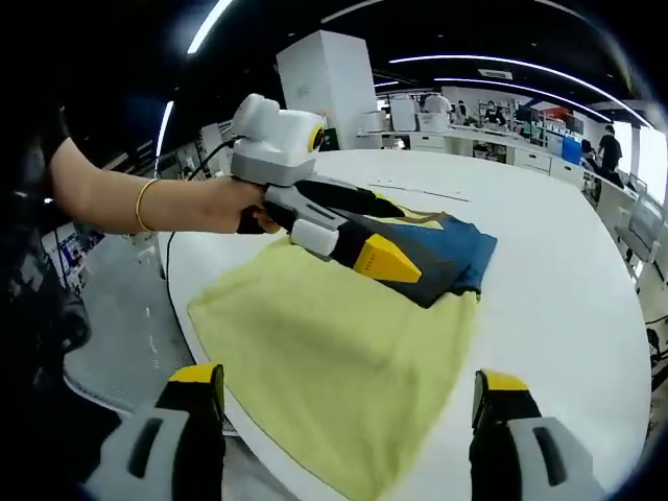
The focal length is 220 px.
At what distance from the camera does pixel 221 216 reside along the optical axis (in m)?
0.182

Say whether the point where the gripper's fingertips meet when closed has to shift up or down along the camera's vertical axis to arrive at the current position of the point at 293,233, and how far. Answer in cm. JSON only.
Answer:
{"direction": "up", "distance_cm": 8.0}

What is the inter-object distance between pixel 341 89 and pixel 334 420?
10.673 ft

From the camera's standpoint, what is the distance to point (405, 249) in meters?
0.314

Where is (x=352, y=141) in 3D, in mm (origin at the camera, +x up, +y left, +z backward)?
(1734, -102, -2652)

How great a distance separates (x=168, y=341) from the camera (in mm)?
242

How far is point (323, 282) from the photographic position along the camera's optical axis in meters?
0.293

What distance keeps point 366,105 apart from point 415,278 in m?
3.455

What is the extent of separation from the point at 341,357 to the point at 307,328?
55 millimetres

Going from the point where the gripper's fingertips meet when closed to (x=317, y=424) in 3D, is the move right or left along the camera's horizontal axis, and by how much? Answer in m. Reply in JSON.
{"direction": "left", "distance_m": 0.034}

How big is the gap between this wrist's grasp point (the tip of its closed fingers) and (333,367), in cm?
7.9

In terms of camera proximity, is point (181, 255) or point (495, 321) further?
point (181, 255)

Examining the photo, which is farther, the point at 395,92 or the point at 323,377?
the point at 395,92

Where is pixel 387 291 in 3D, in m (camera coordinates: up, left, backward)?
(-0.028, -0.051, -0.260)

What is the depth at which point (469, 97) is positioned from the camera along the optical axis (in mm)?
4048

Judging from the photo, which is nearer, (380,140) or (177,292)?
(177,292)

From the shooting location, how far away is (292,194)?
164mm

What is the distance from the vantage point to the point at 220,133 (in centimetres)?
451.8

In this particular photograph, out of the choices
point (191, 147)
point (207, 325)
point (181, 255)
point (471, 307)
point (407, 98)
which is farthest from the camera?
point (191, 147)

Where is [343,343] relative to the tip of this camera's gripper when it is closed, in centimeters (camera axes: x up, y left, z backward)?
(-2.1, 1.2, -8.5)

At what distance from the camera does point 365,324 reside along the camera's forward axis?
0.229m

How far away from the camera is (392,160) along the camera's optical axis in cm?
84.9

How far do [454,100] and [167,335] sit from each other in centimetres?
722.5

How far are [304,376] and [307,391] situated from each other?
1.7 cm

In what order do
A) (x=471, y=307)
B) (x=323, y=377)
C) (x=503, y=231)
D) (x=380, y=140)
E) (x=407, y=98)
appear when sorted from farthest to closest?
(x=380, y=140), (x=407, y=98), (x=503, y=231), (x=471, y=307), (x=323, y=377)

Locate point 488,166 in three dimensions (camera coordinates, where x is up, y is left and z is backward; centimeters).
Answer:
(41.8, -59.0, -69.1)

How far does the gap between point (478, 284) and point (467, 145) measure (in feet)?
15.250
